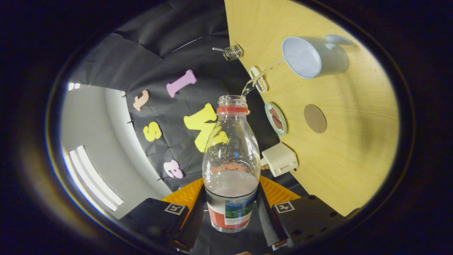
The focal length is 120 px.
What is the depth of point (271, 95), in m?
0.502
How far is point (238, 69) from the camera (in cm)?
73.1
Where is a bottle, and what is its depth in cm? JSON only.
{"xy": [231, 156], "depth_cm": 9.6}
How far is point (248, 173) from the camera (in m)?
0.098
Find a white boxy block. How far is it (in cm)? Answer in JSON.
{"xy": [279, 159], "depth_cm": 53.0}
